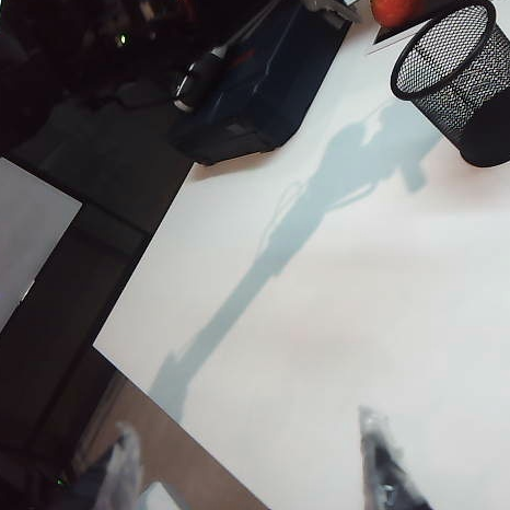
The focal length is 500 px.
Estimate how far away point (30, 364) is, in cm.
270.7
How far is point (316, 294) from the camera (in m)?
0.512
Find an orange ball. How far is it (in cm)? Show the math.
Pixel: (395, 3)
Endpoints: (371, 6), (421, 6)
Size in pixels = 421 - 371 = 50 px
True size ≈ 6.6 cm
Distance from the camera = focal length × true size / size in pixels = 500 × 6.6 / 50 = 66.0 cm
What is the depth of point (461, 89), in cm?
36.4
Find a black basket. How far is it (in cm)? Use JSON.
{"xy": [463, 74], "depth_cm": 35.4}
